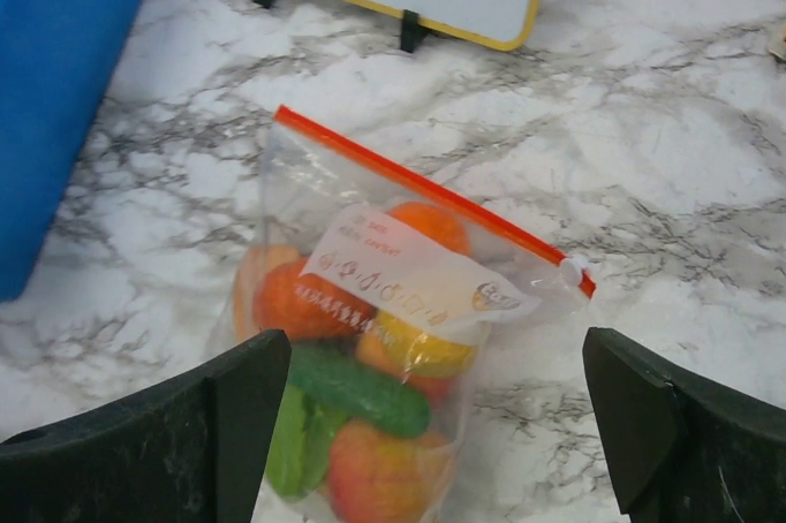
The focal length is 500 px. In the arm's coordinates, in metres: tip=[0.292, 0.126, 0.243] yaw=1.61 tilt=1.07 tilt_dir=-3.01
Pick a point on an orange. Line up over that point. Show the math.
Orange: at (302, 307)
Where the gripper would land: (502, 357)
Offset right in the picture: about -0.111 m
Offset up in the picture: about 0.029 m
Picture right, in the arm's axes = (cos(yaw), sin(yaw)) = (cos(1.61), sin(1.61)) = (-0.039, 0.999)
Picture up, in the arm's axes = (-sin(yaw), cos(yaw)) = (-0.999, -0.039)
Move = offset right * picture right + offset up * picture up = -0.111 * (-0.039, 0.999) + 0.029 * (-0.999, -0.039) = (-0.025, -0.112) m
New position = tip + move = (0.292, 0.126) + (-0.025, -0.112) = (0.267, 0.014) m
Length of the move = sqrt((-0.025)^2 + (-0.112)^2) = 0.115 m
Already lined up (within 0.02 m)? 0.115 >= 0.02, so no
